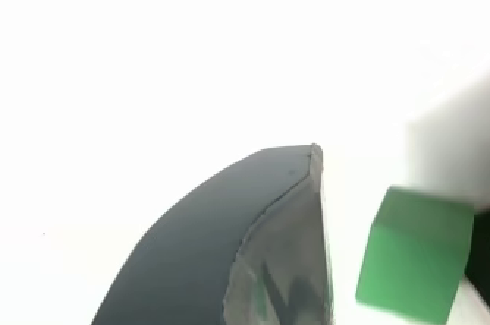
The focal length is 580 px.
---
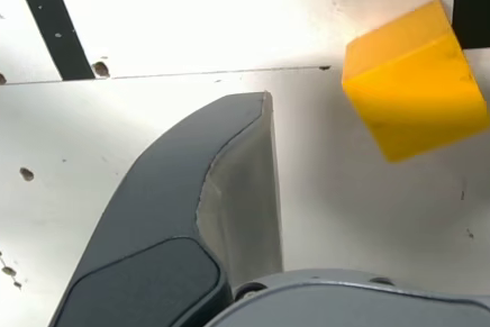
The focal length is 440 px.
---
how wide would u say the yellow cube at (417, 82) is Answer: 3.9 cm
